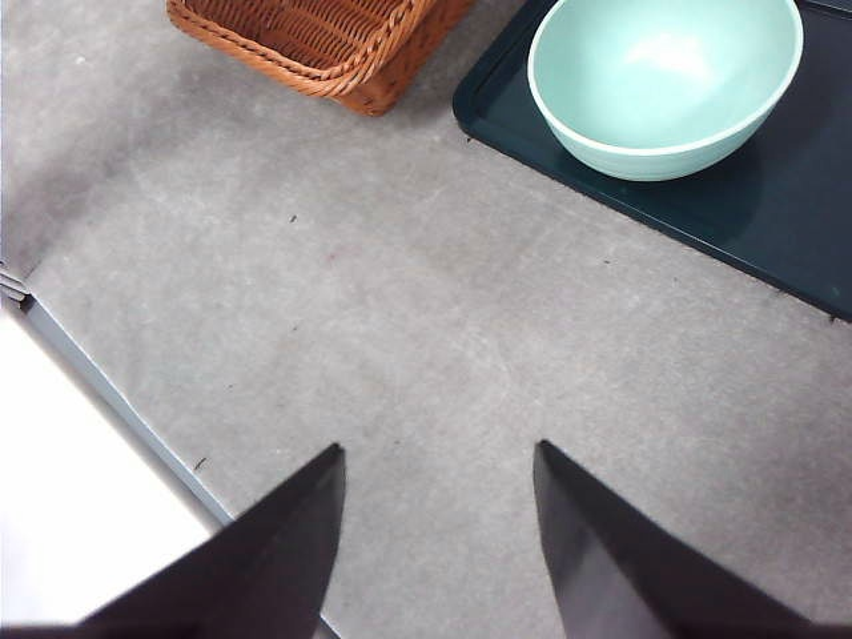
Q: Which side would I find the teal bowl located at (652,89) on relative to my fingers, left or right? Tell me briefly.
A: Right, I think.
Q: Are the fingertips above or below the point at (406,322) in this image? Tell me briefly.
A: The fingertips appear below the point at (406,322) in the image.
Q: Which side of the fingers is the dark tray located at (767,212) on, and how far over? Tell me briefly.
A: Close to 16.1 cm to the right.
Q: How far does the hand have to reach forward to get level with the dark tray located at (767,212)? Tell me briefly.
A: Close to 18.9 cm.
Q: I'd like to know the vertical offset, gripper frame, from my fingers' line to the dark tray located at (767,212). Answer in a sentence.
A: Move 1.4 cm up.
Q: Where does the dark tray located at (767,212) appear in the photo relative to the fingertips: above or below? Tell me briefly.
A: The dark tray located at (767,212) appears above the fingertips in the photo.
